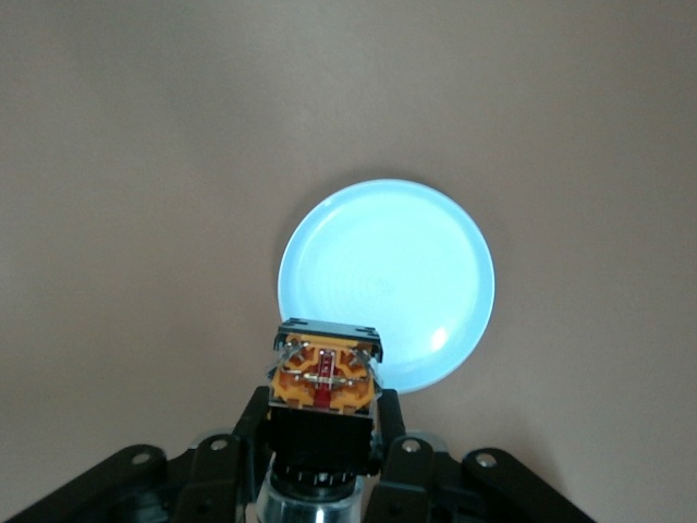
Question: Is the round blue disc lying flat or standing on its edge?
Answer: Lying flat

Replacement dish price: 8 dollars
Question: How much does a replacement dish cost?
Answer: A replacement dish costs 8 dollars.

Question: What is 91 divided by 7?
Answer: It is 13

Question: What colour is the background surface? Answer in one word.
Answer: Grey

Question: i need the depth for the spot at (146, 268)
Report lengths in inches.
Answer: 14.7 in

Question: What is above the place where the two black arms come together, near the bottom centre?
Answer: It is a small block-shaped part with orange and red insides and a dark top.

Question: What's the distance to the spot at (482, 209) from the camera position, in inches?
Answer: 14.6 in

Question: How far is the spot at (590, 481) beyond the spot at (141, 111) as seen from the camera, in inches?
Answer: 2.3 in

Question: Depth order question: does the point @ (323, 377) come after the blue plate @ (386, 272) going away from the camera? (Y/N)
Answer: N

